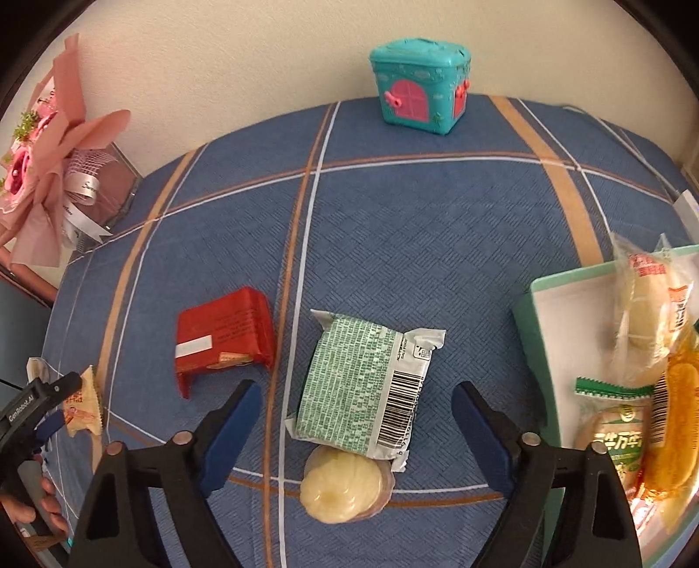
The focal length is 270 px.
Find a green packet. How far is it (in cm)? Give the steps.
Location: (363, 385)
Endpoints: (307, 374), (418, 401)
Size in pixels = sqrt((418 - 307)^2 + (401 - 374)^2) = 114 px
Actual size: about 5.0 cm
Distance = focal length * actual size / size in pixels = 270 * 5.0 / 114 = 11.8 cm
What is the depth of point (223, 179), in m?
0.241
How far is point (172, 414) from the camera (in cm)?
15.3
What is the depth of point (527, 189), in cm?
15.9
